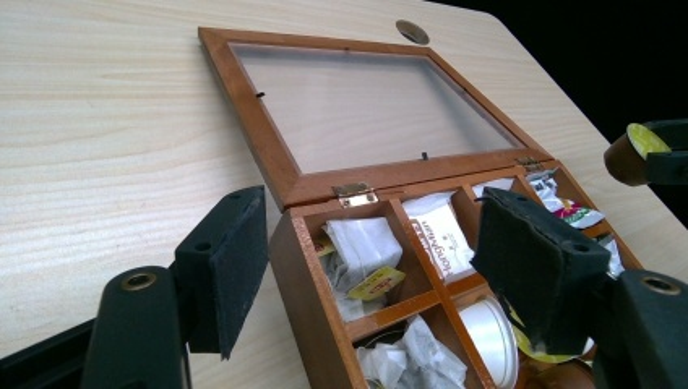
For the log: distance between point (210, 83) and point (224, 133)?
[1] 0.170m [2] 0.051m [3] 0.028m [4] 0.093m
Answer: 2
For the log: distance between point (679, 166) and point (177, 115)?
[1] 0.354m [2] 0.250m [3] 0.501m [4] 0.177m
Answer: 1
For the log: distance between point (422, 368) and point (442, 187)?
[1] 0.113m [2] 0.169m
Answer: 1
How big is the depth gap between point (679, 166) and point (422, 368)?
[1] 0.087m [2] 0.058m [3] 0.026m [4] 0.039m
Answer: 1
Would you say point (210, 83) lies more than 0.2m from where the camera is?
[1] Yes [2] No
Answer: 1
